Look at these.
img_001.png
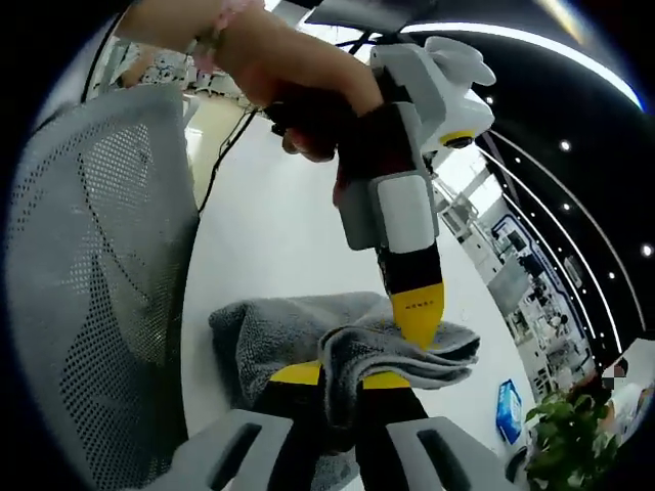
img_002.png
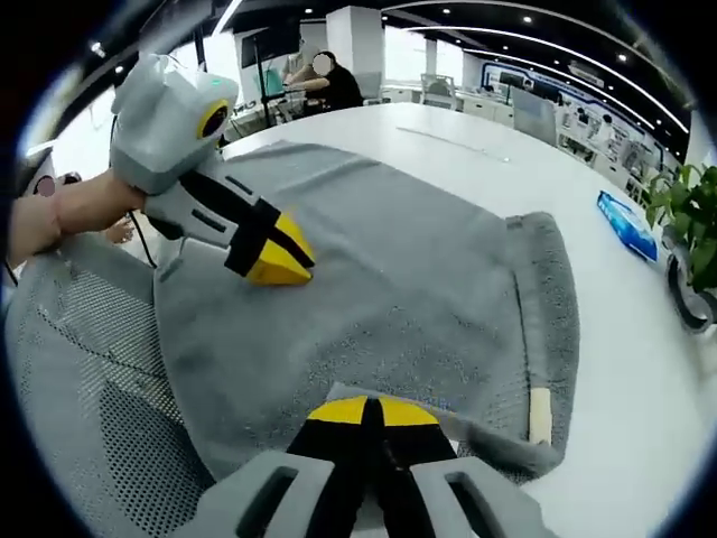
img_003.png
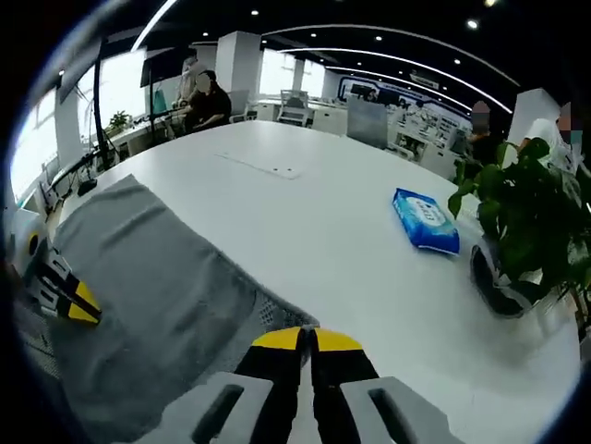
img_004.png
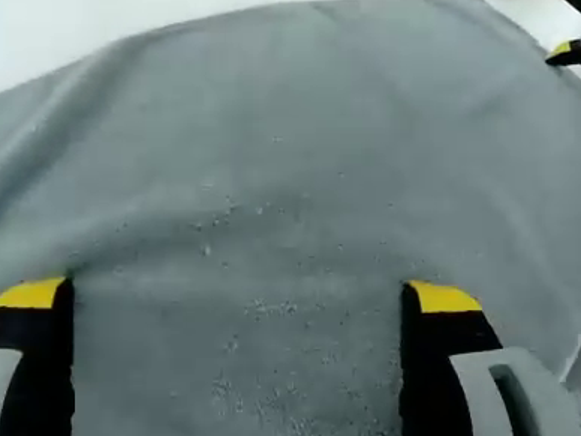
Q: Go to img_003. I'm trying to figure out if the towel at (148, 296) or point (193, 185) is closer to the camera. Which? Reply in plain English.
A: the towel at (148, 296)
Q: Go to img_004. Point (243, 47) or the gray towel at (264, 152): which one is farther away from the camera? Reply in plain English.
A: Point (243, 47) is more distant.
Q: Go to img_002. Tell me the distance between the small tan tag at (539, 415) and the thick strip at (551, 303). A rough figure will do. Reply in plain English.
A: The distance is about 0.08 metres.
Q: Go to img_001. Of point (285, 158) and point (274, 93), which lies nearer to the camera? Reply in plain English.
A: Point (274, 93), it seems.
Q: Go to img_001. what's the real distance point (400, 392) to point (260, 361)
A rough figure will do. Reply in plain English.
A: ~0.08 metres
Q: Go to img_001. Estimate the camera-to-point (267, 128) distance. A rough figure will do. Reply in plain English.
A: Somewhere near 0.55 metres.
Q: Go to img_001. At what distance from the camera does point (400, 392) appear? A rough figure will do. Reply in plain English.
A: Point (400, 392) sits about 0.07 metres away.
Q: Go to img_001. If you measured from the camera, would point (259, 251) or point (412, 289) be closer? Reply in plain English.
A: Should be point (412, 289).
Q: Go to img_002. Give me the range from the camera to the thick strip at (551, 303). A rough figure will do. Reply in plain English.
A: Around 0.13 metres.
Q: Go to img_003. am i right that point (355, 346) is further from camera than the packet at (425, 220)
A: No.
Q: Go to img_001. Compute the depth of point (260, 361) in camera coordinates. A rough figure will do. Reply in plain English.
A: About 0.12 metres from the camera.
